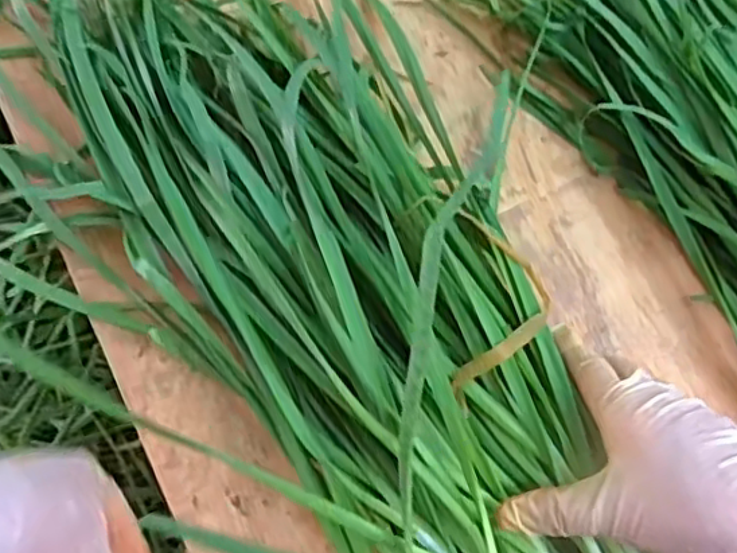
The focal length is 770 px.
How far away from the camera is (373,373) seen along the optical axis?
348 millimetres

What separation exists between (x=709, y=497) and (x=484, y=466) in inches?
4.02

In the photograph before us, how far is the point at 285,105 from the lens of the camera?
0.423m

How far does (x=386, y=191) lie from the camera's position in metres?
0.399

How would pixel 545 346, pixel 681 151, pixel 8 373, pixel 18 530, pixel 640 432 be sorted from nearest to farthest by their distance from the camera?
pixel 18 530 → pixel 640 432 → pixel 545 346 → pixel 681 151 → pixel 8 373

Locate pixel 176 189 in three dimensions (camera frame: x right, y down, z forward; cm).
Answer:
(-9.7, -4.4, 42.9)

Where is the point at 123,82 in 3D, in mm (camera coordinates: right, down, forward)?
(-135, -107, 478)

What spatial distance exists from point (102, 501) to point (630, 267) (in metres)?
0.296

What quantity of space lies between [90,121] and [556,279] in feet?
0.896

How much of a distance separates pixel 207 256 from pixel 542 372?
18.0 cm

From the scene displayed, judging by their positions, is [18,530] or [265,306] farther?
[265,306]

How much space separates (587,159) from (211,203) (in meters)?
0.219

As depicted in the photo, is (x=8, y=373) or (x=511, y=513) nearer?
(x=511, y=513)

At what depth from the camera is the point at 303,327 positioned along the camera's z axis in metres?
0.378

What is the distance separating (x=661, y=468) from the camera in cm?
29.3

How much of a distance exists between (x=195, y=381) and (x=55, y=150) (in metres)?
0.174

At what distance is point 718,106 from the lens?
42.1 centimetres

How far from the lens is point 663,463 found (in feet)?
0.960

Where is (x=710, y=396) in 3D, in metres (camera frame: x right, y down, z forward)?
(0.187, 0.065, 0.394)

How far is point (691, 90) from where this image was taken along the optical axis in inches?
16.98

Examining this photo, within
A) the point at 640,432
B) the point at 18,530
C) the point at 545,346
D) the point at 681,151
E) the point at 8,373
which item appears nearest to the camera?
the point at 18,530

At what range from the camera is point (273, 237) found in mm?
397

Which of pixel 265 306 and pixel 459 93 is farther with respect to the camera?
pixel 459 93
